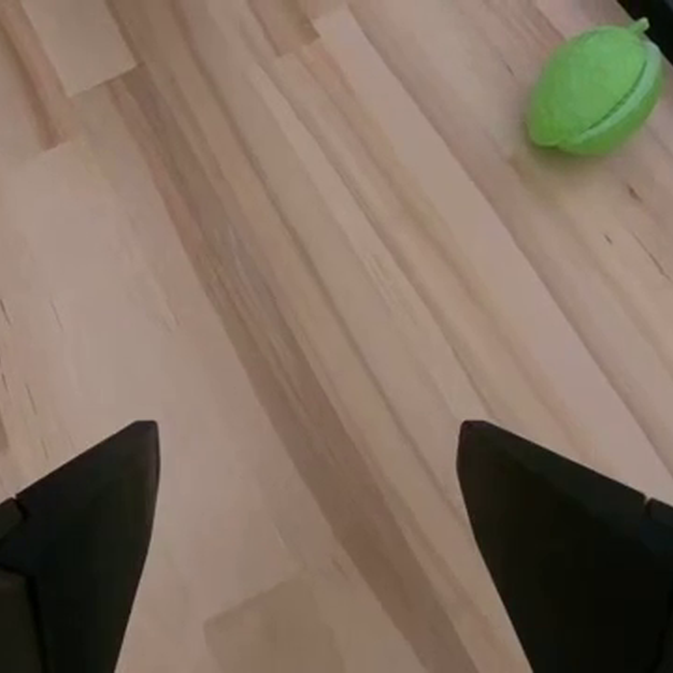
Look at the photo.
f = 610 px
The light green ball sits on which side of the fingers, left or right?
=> Right.
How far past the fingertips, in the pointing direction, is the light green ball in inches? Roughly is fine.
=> Approximately 8 inches.
